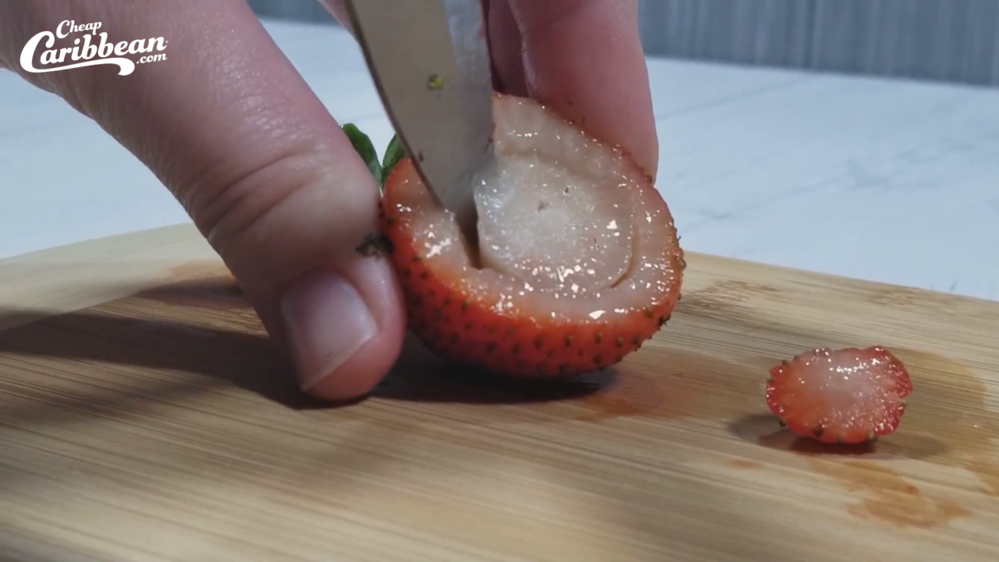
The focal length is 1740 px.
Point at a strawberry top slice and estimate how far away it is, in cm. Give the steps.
Location: (840, 394)
Opposite edges: (766, 395), (911, 391)
Span in pixels = √((911 - 766)² + (395 - 391)²) = 145 px
Physical span ≈ 1.8 cm
Depth = focal length · physical span / span in pixels = 1740 · 1.8 / 145 = 21.6 cm
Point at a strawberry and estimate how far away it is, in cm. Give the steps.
Location: (532, 250)
Opposite edges: (382, 226), (680, 274)
Span in pixels = √((680 - 382)² + (274 - 226)²) = 302 px
Physical span ≈ 3.8 cm
Depth = focal length · physical span / span in pixels = 1740 · 3.8 / 302 = 21.9 cm
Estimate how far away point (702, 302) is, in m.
0.264
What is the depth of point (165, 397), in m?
0.217
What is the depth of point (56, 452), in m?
0.199
